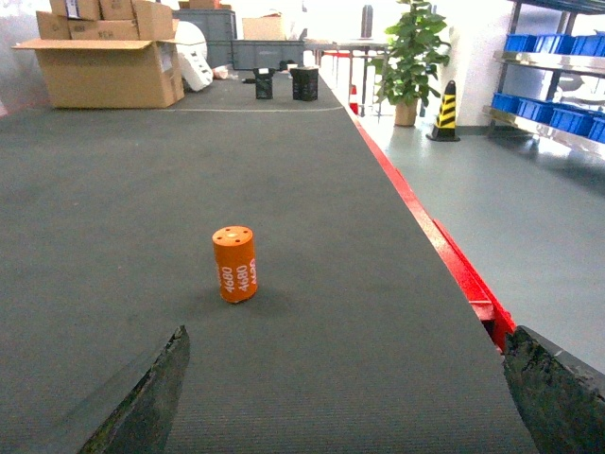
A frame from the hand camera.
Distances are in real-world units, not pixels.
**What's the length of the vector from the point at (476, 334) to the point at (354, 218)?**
29.7 cm

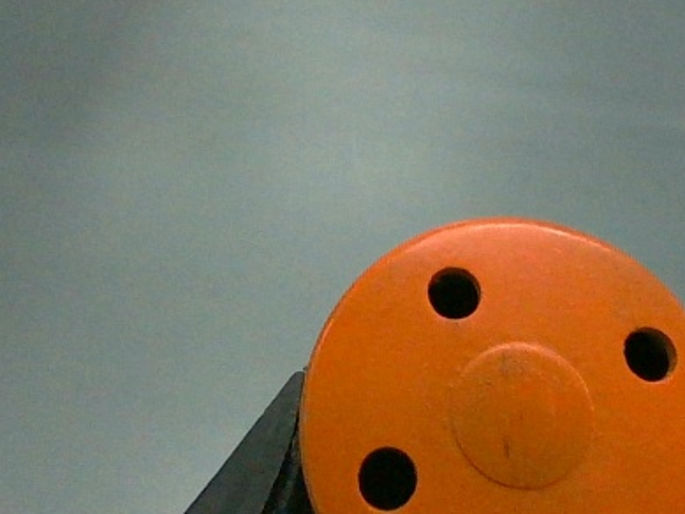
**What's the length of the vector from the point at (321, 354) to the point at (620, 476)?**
3.3 cm

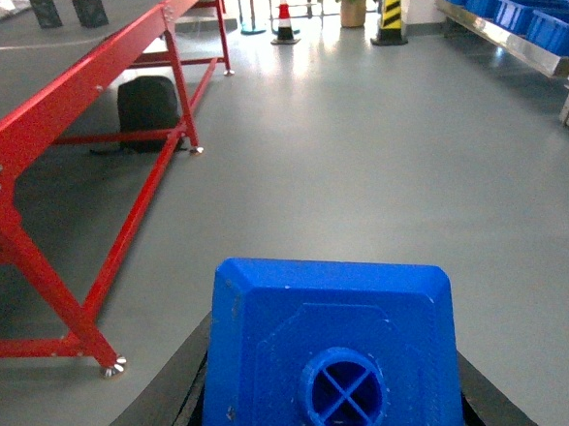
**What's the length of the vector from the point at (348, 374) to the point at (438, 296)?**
2.0 cm

